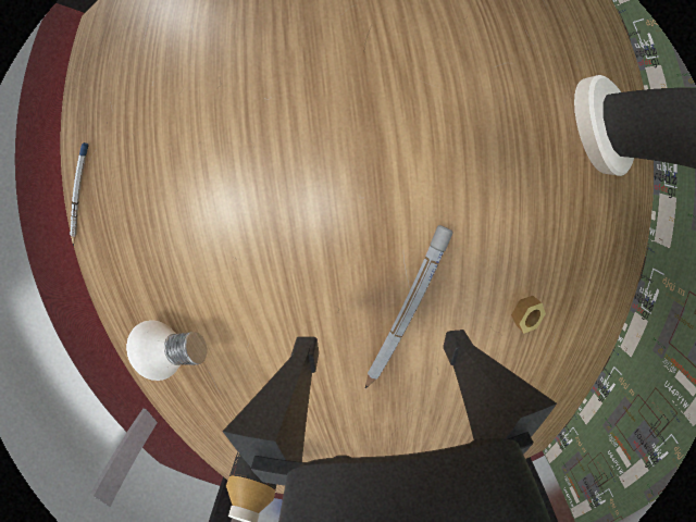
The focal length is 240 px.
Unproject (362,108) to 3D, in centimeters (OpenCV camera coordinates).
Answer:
(0.8, -8.8, 12.0)

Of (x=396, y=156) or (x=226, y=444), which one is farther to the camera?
(x=226, y=444)

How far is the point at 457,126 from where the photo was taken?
4.77 inches

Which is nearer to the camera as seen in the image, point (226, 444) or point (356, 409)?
point (356, 409)

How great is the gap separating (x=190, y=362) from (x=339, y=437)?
0.599 ft

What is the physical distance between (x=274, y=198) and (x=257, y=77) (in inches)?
3.16

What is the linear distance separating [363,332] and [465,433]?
22.4 cm

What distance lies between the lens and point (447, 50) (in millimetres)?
103

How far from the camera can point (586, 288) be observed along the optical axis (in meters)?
0.158

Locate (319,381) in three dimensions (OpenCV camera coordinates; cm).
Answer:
(-2.5, 10.2, 18.8)

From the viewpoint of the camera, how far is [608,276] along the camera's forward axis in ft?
0.502

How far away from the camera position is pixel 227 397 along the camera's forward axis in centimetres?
20.5

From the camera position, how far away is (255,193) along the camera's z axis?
5.41 inches

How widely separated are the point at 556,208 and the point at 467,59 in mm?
125

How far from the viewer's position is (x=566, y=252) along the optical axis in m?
0.146

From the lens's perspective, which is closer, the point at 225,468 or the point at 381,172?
the point at 381,172

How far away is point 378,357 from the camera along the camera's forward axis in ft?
0.554
